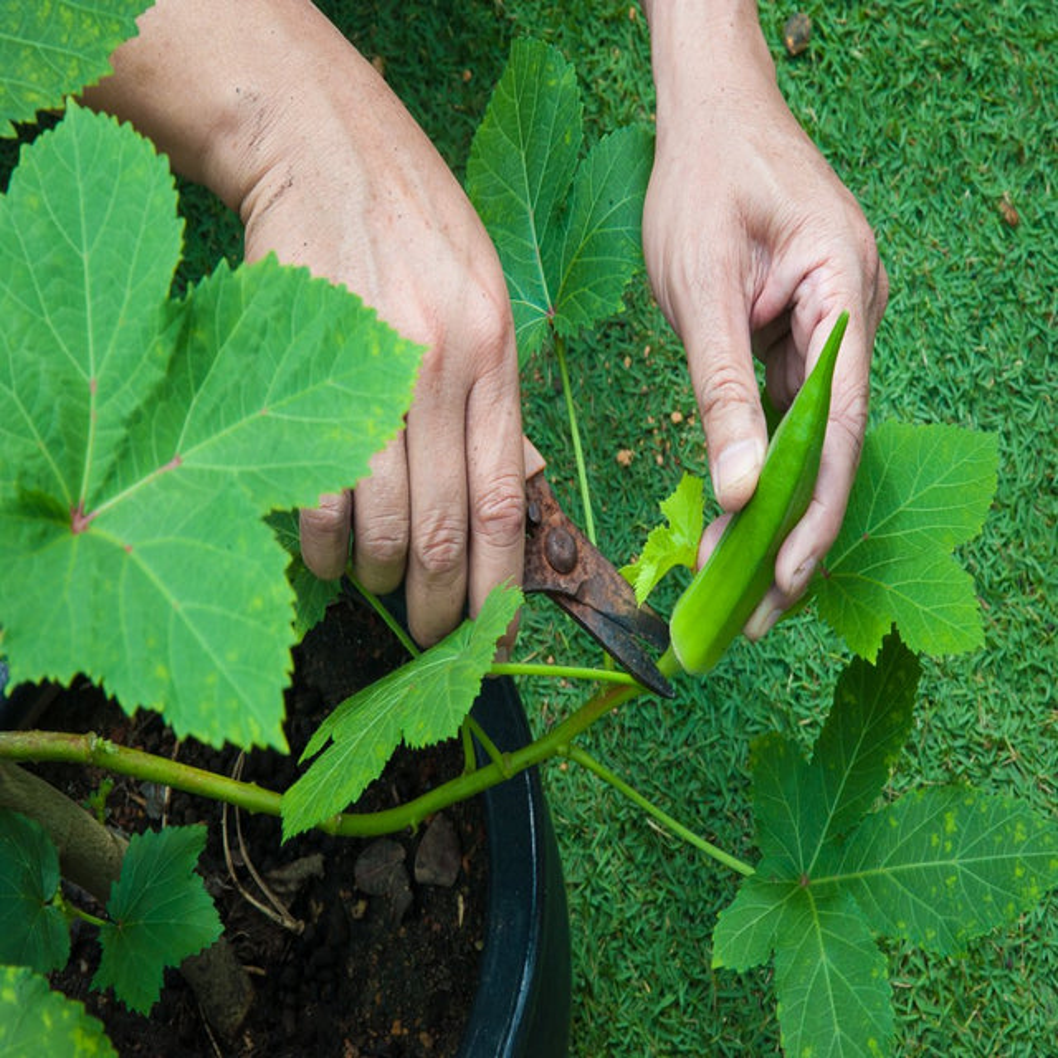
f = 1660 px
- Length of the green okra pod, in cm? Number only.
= 11.6
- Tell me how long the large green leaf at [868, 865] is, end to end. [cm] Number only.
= 12.5
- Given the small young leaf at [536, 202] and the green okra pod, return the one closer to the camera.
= green okra pod
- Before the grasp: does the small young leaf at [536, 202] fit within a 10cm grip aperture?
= Yes.
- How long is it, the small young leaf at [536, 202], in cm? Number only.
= 10.0
